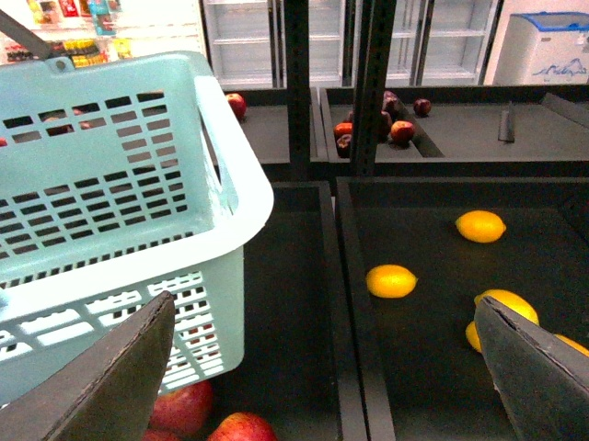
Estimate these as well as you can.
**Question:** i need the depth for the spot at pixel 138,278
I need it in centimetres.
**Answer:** 16.2 cm

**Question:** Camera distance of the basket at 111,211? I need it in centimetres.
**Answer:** 42.0 cm

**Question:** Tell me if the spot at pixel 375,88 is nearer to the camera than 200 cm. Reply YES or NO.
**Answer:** YES

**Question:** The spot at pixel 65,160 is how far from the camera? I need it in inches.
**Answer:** 14.6 in

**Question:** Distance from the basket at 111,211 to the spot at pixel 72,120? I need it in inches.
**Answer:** 4.4 in

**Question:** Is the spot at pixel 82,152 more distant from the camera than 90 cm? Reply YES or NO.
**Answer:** NO

